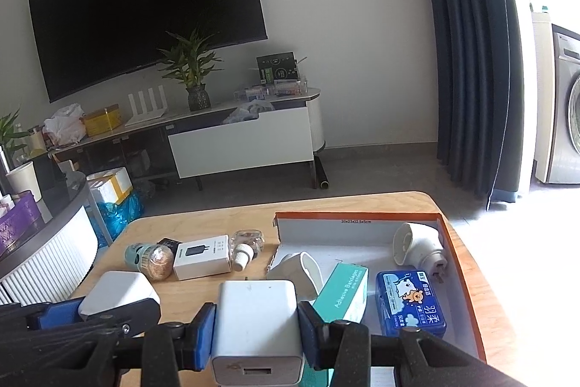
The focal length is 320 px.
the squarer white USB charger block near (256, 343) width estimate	3cm
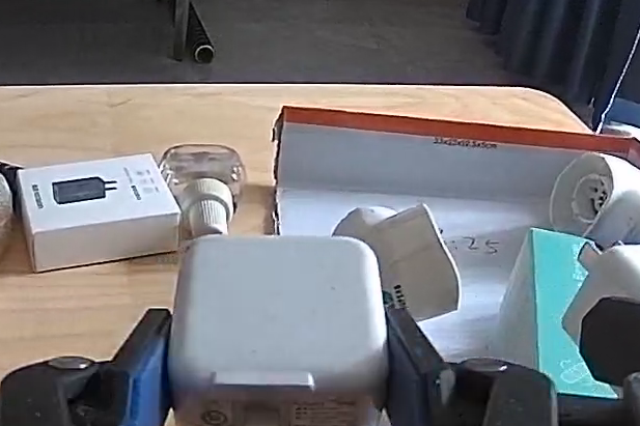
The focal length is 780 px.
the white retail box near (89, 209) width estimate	8cm
